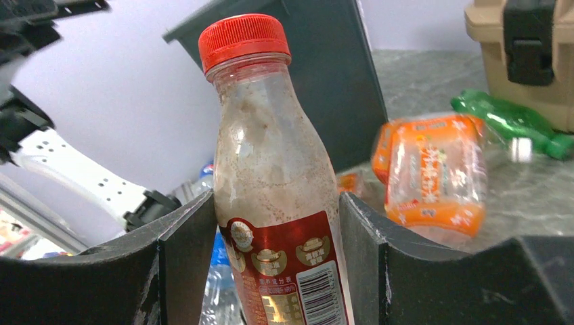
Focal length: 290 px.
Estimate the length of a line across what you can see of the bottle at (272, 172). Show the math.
Physical size ~ 5.2 cm
Opposite edges: (214, 179), (331, 165)
Apparent size = sqrt((331 - 214)**2 + (179 - 165)**2) = 118 px
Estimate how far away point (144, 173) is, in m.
0.764
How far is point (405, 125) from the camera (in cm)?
37.9
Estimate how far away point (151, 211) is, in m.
0.477
